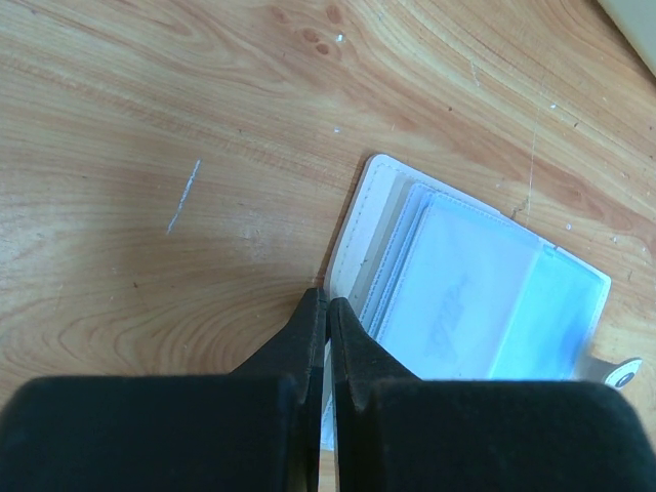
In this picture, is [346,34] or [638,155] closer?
[346,34]

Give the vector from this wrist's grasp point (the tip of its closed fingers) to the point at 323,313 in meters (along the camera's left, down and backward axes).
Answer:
(0.003, -0.001, 0.023)

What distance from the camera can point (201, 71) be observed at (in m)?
0.124

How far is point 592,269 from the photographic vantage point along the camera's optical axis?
0.717ft

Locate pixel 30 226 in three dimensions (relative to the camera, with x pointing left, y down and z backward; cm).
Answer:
(7.5, -0.5, -11.2)

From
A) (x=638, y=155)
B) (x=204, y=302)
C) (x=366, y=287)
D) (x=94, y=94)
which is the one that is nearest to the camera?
(x=94, y=94)

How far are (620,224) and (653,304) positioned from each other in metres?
0.067

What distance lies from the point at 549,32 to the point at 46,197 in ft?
0.632

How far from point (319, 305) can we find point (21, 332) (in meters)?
0.079

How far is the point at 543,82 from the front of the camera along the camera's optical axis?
0.184 m

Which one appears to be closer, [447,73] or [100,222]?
[100,222]

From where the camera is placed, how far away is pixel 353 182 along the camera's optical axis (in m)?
0.152

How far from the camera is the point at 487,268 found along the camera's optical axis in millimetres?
174

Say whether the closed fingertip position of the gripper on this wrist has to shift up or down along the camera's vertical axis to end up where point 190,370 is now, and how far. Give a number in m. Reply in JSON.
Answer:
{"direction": "down", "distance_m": 0.018}

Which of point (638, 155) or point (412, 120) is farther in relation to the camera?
point (638, 155)

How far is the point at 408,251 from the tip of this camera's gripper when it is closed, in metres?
0.034

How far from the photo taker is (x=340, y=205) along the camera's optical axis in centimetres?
15.1

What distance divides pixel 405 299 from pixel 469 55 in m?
0.094

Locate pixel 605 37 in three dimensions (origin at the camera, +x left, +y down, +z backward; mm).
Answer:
(-125, -94, -197)

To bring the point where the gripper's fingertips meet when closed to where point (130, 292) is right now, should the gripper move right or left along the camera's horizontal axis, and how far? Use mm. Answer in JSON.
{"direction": "left", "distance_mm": 57}

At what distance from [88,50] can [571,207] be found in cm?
20.1

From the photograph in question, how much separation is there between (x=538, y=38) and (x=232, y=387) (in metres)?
0.197

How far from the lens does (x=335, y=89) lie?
143mm

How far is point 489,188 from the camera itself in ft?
0.590

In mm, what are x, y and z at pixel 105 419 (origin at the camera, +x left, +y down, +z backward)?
(17, 13, -33)

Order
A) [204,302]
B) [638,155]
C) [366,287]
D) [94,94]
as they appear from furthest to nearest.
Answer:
[638,155] > [366,287] > [204,302] > [94,94]

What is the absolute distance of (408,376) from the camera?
0.081 m
